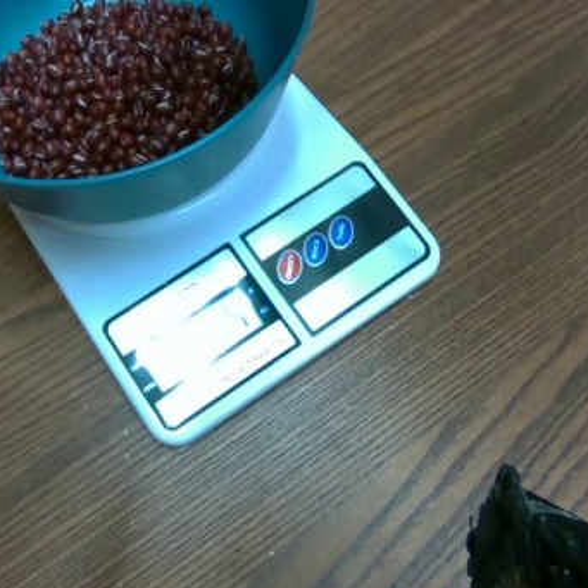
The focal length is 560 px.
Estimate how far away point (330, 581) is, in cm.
22.5
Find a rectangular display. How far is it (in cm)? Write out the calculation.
Position in the image: (202, 333)
Endpoints: (135, 379), (263, 292)
Span in the image = √((263 − 135)² + (379 − 292)²) = 155 px
True span ≈ 6.7 cm
Depth = focal length × true span ÷ span in the image = 560 × 6.7 ÷ 155 = 24.2 cm
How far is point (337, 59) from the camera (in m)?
0.308
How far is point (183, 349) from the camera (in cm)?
24.2
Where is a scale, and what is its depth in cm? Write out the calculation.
Position in the image: (216, 290)
Endpoints: (91, 333), (368, 155)
Span in the image = √((368 − 91)² + (333 − 155)²) = 329 px
True span ≈ 15.2 cm
Depth = focal length × true span ÷ span in the image = 560 × 15.2 ÷ 329 = 25.9 cm
